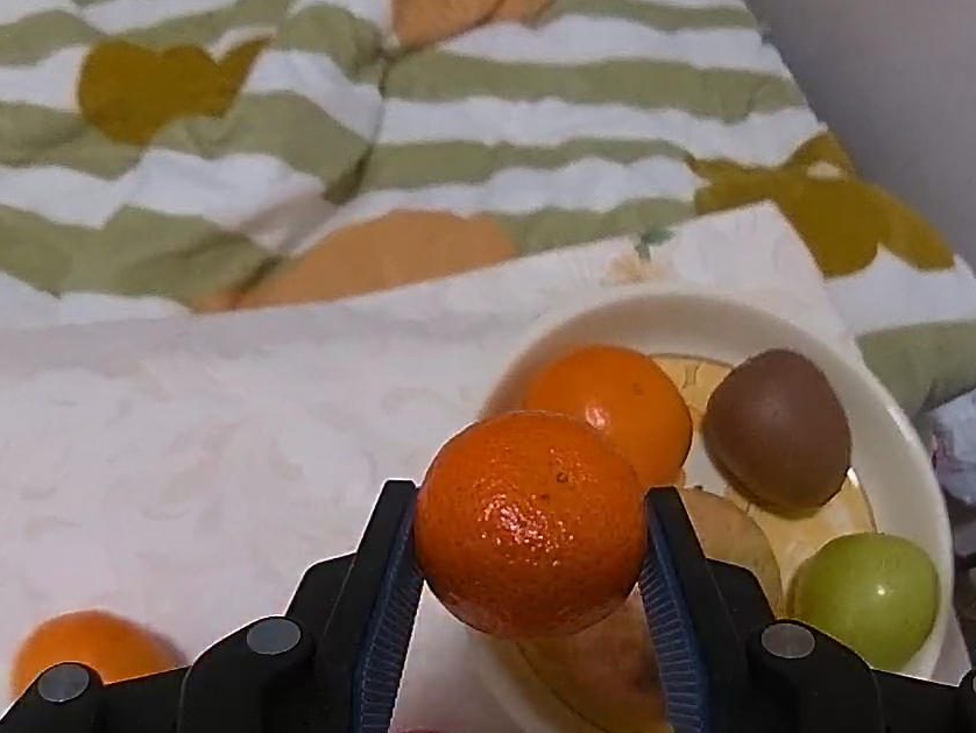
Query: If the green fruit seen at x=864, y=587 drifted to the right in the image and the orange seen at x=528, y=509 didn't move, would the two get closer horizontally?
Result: No
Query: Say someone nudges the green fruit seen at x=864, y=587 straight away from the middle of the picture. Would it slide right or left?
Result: Right
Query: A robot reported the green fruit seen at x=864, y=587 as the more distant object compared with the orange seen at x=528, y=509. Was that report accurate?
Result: Yes
